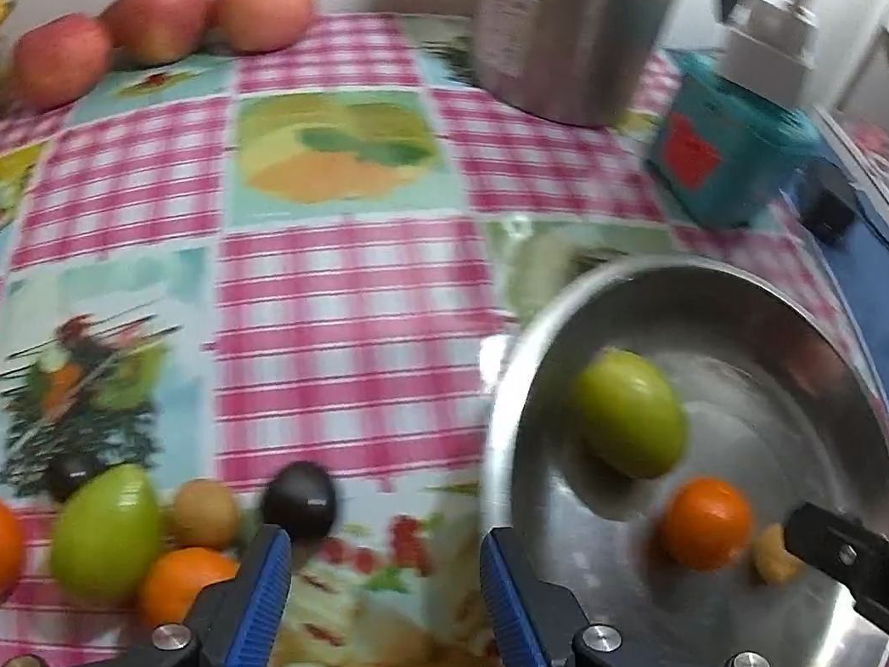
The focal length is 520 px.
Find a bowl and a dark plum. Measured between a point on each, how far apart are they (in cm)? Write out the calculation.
Bowl: pixel (822, 347), depth ≈ 19.6 cm
Dark plum: pixel (297, 500), depth ≈ 16.5 cm
Offset across the image ≈ 26.1 cm
Depth offset = 19.6 − 16.5 = 3.1 cm
Total distance = √(offset across the image² + depth offset²) = √(26.1² + 3.1²) = 26.3 cm
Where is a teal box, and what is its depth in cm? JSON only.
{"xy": [733, 160], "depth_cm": 21.5}
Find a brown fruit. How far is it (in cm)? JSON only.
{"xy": [202, 514], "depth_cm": 16.2}
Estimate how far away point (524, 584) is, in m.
0.08
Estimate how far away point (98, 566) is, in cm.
13.9
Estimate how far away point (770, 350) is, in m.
0.21
